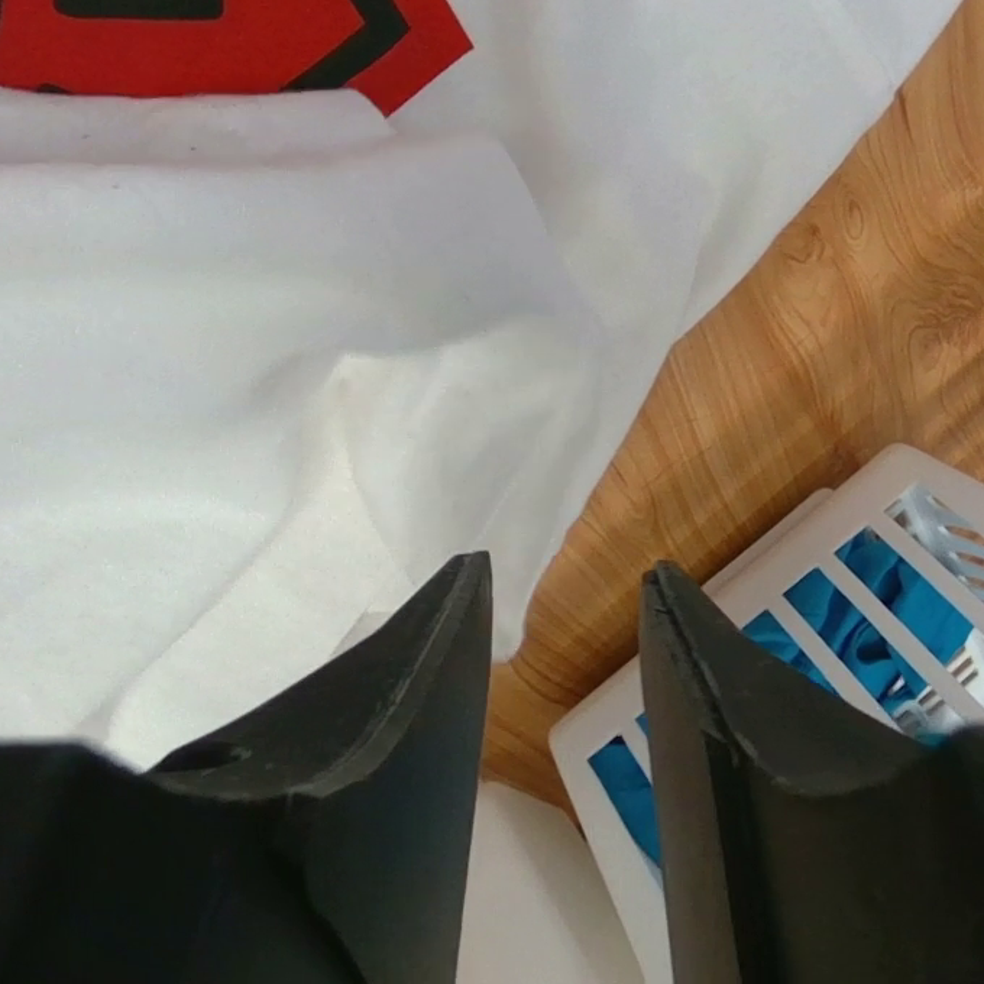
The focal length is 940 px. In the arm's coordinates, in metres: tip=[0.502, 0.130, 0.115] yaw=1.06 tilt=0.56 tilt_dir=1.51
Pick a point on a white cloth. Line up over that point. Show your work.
White cloth: pixel (125, 366)
Going straight down, the gripper lands at: (405, 370)
Gap right in the picture ≈ -0.052 m
Gap up in the picture ≈ 0.015 m
Picture right, in the arm's axes = (cos(yaw), sin(yaw)) = (cos(1.06), sin(1.06)) = (0.489, 0.872)
Picture up, in the arm's axes = (-sin(yaw), cos(yaw)) = (-0.872, 0.489)
Move = gap right × picture right + gap up × picture up = -0.052 × (0.489, 0.872) + 0.015 × (-0.872, 0.489) = (-0.039, -0.038) m
New position = tip + move = (0.502, 0.130) + (-0.039, -0.038) = (0.463, 0.092) m
Length of the move = √((-0.039)² + (-0.038)²) = 0.054 m
Already lined up (within 0.02 m)? 0.054 ≥ 0.02, so no
